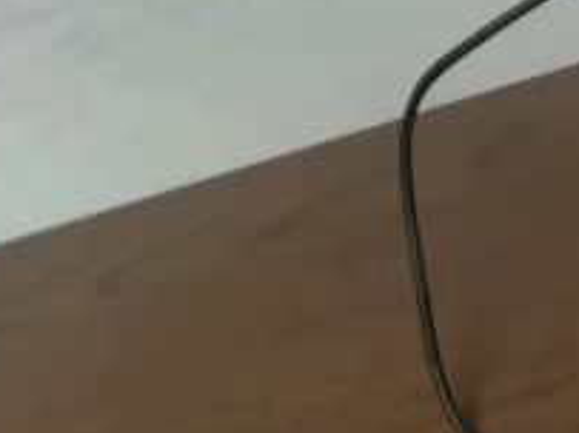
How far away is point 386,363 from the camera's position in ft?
1.297

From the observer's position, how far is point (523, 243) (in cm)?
42.9

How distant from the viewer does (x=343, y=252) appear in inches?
19.39

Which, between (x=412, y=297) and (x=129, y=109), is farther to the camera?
(x=129, y=109)

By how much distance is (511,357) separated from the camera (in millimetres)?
365

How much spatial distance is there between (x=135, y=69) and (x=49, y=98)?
0.060 meters

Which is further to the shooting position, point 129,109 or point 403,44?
point 129,109

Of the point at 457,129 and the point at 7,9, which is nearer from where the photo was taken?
the point at 457,129

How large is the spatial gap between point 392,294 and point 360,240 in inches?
2.39

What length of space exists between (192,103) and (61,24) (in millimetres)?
91

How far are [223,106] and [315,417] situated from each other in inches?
11.36

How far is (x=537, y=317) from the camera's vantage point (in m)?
0.379

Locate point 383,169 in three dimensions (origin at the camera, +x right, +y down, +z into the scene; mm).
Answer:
(59, -28, 559)

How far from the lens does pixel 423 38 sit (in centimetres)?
58.7

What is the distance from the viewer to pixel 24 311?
1.927 ft

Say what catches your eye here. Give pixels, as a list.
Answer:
- charger cable (446,385)

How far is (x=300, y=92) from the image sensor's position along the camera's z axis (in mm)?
614

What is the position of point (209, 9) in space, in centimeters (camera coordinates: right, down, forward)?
(-4.6, -12.7, 59.1)
